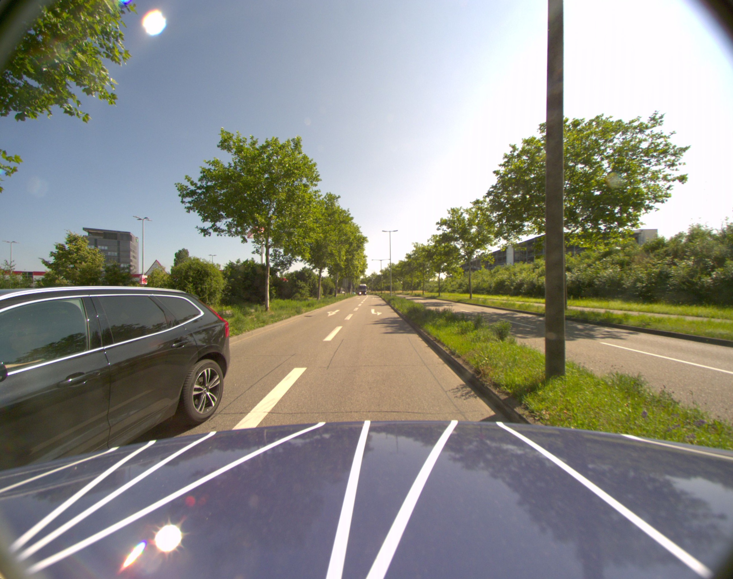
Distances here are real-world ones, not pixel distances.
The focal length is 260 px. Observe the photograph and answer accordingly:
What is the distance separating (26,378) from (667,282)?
103 ft

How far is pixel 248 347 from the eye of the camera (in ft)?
26.0

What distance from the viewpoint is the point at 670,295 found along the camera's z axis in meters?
19.6

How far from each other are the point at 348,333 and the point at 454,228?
82.8 feet

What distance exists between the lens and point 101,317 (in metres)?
2.28

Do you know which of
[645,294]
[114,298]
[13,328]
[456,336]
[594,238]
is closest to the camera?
[13,328]

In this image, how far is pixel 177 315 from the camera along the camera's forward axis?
10.2ft

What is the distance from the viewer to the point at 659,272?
20763mm

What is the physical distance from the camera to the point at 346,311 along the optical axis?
20613mm

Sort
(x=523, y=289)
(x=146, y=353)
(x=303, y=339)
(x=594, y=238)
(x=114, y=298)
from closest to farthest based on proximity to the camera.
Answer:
(x=146, y=353), (x=303, y=339), (x=114, y=298), (x=594, y=238), (x=523, y=289)

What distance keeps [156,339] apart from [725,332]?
14765mm

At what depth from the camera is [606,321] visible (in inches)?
447

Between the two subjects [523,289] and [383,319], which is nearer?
[383,319]

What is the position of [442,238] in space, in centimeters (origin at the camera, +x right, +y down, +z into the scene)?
(883, -630, 3027)

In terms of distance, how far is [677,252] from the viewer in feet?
70.9

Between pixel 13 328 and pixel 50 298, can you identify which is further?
pixel 50 298

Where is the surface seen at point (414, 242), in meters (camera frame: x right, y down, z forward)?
(11.10, -11.75, 60.59)

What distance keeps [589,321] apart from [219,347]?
14.5 m

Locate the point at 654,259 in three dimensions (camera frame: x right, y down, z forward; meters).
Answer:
(25.24, -2.87, 22.65)

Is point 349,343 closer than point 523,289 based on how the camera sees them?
Yes

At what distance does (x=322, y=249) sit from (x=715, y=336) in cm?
2422

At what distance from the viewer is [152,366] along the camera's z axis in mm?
2462

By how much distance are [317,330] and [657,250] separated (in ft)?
110
